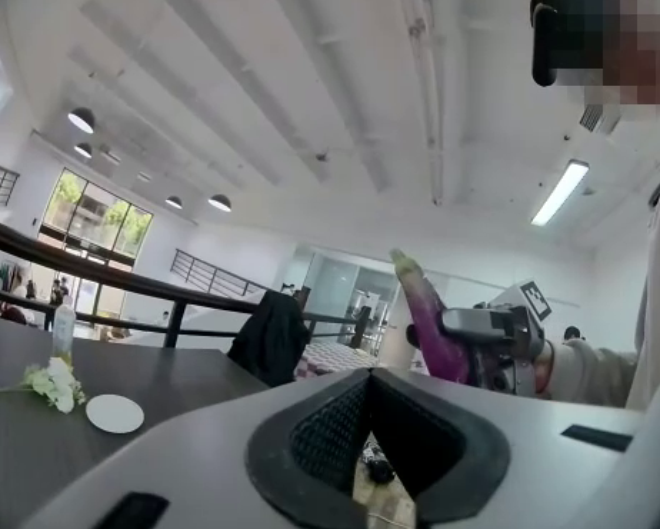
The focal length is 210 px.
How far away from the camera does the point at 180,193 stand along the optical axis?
5.950 metres

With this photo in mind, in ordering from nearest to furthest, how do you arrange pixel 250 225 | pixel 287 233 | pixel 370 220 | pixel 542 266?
pixel 542 266 → pixel 370 220 → pixel 287 233 → pixel 250 225

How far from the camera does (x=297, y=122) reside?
326.3 centimetres

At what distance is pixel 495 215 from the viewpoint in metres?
2.925

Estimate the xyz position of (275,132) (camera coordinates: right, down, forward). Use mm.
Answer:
(-1053, -2352, 3556)

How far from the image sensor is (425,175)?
3.121 metres

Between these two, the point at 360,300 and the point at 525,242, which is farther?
the point at 360,300

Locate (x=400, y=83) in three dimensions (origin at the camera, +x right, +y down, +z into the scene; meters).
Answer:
(0.702, -2.028, 1.888)

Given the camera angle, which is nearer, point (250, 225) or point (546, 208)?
point (546, 208)

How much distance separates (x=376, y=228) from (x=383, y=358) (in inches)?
121.80

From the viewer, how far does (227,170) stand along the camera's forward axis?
520.4 cm

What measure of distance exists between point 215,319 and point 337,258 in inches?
145.49

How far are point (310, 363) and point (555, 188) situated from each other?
2747 millimetres

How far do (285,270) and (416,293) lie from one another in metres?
5.037

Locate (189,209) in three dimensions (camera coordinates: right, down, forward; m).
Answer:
(-4.479, -1.694, 6.341)

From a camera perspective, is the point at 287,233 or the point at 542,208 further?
the point at 287,233

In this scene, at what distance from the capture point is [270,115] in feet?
10.314

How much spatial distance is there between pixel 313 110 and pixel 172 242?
598.2 cm

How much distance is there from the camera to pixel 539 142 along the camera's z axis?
148.5cm

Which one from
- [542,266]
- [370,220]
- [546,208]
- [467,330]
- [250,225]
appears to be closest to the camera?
[467,330]

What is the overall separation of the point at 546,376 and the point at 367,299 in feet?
17.588

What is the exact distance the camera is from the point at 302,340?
148.1 cm

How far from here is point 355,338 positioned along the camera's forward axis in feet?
11.036
